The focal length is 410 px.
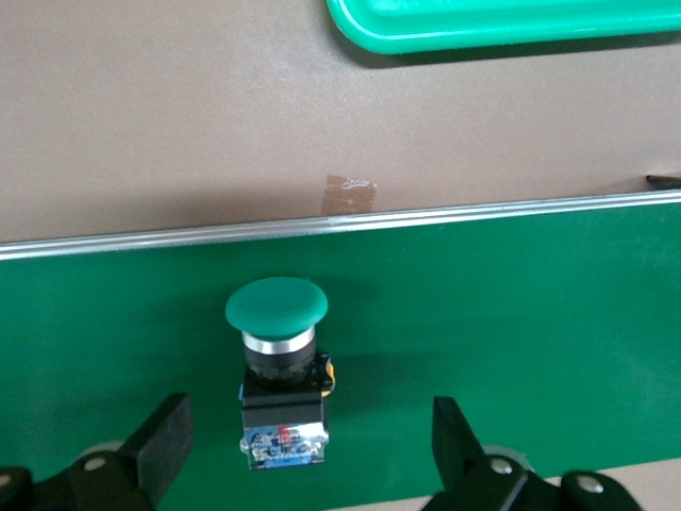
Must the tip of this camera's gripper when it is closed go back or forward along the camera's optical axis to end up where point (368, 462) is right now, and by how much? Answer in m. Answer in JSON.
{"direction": "forward", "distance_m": 0.043}

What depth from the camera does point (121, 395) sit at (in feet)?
0.599

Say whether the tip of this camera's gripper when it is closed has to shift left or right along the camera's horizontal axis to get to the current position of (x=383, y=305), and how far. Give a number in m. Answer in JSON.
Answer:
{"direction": "right", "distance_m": 0.029}

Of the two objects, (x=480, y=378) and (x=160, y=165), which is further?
(x=160, y=165)

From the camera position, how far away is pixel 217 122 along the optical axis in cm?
22.1

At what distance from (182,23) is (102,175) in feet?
0.295

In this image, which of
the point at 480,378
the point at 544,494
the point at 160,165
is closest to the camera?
the point at 544,494

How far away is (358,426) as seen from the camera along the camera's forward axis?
20.1cm

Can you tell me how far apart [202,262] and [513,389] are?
0.529 feet

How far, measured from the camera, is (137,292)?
6.74 inches

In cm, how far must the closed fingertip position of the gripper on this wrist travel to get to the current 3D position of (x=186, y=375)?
6.3

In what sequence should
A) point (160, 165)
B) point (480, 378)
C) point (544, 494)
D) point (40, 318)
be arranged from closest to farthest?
1. point (544, 494)
2. point (40, 318)
3. point (480, 378)
4. point (160, 165)

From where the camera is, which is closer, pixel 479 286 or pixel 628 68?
pixel 479 286

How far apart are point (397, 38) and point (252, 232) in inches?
4.60

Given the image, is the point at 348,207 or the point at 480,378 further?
the point at 348,207

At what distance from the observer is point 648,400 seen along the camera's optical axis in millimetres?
218

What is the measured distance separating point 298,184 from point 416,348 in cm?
11.2

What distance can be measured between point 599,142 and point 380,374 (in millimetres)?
194

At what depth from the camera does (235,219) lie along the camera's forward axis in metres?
0.237

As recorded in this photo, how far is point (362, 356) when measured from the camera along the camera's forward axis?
7.54 inches

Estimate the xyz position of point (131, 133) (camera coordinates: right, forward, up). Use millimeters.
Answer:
(-113, 218, 66)

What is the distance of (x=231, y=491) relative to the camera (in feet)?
0.664

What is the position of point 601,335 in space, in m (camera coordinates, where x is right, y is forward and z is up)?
(0.129, 0.204, -0.039)

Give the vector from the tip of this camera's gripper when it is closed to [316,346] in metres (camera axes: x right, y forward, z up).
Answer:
(-0.001, 0.024, 0.019)

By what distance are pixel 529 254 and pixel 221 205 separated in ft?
0.536

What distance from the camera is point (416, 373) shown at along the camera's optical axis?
197mm

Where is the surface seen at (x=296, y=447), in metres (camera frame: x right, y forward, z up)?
(-0.019, 0.163, -0.076)
